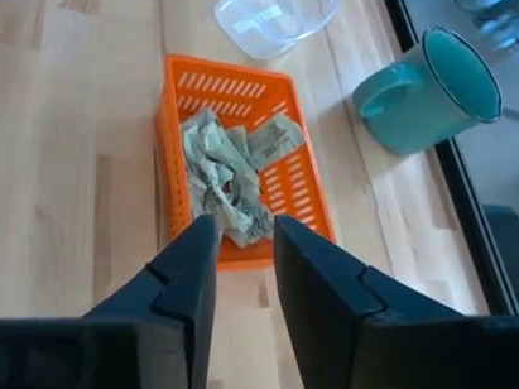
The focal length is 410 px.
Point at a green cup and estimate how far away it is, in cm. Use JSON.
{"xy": [432, 95], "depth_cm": 38.0}
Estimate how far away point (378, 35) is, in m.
0.54
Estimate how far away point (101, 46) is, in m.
0.33
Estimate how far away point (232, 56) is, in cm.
40.0
